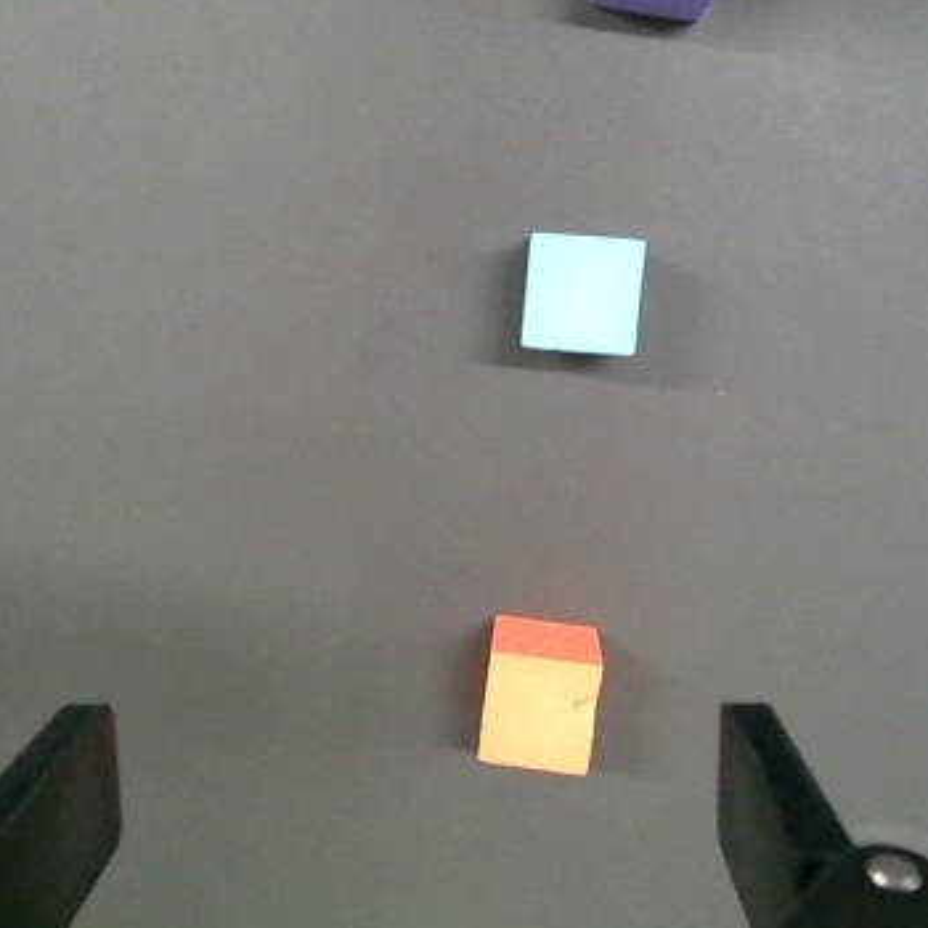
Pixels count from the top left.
Prompt: Planning a pinch grasp on the orange block at (544, 664): how wide is it? Reply in plain English.
Response: Side to side, the width of the orange block at (544, 664) is about 0.059 m.

Prompt: Planning a pinch grasp on the small pale sky-blue matte cube at (584, 279): how wide is it? Reply in plain English.
Response: Side to side, the width of the small pale sky-blue matte cube at (584, 279) is about 0.059 m.

Prompt: Estimate how far the orange block at (544, 664) lies from the small pale sky-blue matte cube at (584, 279) in the physical scene. Reply in plain English.
Response: From the small pale sky-blue matte cube at (584, 279) to the orange block at (544, 664) it is 0.205 m.

Prompt: Report the depth value at the orange block at (544, 664). Reply in plain English.
Response: Looking through the camera, the orange block at (544, 664) is about 0.547 m away.

